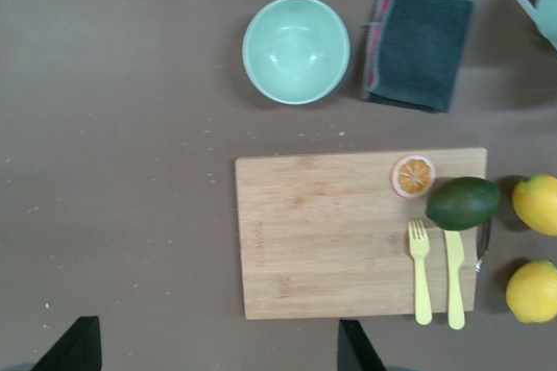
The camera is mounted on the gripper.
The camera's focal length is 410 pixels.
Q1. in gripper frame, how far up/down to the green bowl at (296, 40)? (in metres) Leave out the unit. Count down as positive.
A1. -0.195

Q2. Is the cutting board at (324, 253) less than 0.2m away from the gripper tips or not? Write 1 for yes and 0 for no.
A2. 0

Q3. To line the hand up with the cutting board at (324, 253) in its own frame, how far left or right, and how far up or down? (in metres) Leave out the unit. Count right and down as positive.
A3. [0.119, 0.086]

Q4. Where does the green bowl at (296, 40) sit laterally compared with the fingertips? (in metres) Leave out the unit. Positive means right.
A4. 0.072

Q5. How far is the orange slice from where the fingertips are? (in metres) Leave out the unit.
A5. 0.432

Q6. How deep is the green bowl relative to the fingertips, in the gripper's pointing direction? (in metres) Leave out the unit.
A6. 0.357

